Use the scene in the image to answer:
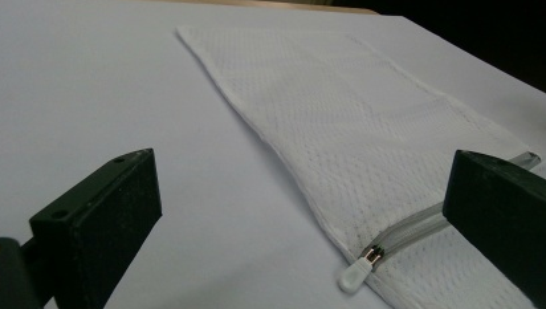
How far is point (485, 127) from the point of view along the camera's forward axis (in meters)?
0.343

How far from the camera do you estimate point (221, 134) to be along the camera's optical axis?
0.224 meters

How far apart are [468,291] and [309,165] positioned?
0.410ft

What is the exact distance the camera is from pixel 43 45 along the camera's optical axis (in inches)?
9.95

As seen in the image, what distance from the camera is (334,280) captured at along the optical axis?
0.161m

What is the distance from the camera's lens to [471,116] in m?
0.356

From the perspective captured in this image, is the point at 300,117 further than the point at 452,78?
No

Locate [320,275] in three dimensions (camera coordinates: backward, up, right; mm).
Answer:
(-161, -68, 26)

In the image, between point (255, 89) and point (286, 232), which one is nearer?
point (286, 232)

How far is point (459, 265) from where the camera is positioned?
0.600 ft

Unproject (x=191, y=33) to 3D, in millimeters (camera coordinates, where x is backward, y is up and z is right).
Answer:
(-327, 138, -93)

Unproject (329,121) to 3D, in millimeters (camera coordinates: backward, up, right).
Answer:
(-267, 31, 52)

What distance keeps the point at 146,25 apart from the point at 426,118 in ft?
1.088

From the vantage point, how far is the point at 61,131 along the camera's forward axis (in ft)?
0.621

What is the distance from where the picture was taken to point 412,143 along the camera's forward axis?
0.277m

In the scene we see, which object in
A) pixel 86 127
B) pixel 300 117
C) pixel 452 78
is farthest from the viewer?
pixel 452 78

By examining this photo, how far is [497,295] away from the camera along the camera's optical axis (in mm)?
177

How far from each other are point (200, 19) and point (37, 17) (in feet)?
0.559

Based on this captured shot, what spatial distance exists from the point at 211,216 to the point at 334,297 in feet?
0.269

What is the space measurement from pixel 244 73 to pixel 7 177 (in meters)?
0.204

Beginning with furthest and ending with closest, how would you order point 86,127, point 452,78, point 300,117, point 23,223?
point 452,78 > point 300,117 > point 86,127 > point 23,223

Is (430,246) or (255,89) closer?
(430,246)

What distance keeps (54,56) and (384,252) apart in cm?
30.1
